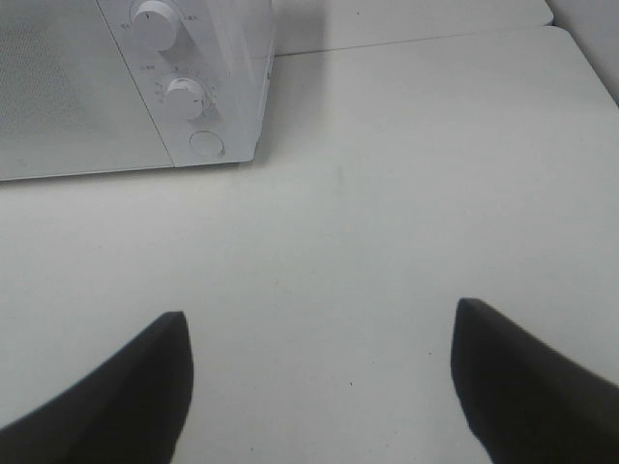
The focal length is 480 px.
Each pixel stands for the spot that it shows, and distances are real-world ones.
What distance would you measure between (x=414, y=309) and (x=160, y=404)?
0.33 meters

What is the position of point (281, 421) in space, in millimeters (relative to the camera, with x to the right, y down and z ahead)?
(-20, 152, 357)

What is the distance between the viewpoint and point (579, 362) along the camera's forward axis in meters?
0.37

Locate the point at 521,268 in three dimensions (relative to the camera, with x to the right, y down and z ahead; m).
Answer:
(0.187, 0.047, 0.429)

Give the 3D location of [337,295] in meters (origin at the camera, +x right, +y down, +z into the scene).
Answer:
(0.024, 0.071, 0.426)

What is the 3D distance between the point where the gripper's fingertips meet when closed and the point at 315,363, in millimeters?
279

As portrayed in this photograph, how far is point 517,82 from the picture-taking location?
61.2 cm

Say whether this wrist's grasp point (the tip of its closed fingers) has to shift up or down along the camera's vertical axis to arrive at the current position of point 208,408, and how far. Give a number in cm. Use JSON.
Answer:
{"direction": "down", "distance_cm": 11.6}

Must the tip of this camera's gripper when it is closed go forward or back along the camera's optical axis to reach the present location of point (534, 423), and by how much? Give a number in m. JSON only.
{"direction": "back", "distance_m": 0.039}

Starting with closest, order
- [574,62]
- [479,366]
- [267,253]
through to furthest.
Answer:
[479,366]
[267,253]
[574,62]

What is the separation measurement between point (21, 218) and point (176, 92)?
0.23 meters

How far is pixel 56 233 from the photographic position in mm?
508

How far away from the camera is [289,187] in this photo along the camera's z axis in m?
0.53

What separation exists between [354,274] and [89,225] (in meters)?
0.28

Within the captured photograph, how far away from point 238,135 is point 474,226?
0.26 meters

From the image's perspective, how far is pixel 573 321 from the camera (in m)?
0.39

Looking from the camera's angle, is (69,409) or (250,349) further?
(250,349)

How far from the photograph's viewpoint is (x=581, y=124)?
1.803 feet

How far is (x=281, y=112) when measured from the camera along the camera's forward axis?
0.62m

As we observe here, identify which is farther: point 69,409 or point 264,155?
point 264,155

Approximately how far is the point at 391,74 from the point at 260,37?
18.0cm

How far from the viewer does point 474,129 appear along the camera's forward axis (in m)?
0.56

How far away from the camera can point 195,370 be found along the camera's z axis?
391 mm

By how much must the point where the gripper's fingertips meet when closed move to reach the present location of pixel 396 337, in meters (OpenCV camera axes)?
(0.070, 0.069, 0.274)

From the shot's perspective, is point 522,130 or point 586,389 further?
point 522,130

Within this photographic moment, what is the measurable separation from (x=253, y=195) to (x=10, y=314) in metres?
0.25

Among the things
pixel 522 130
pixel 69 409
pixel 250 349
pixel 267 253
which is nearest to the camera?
pixel 69 409
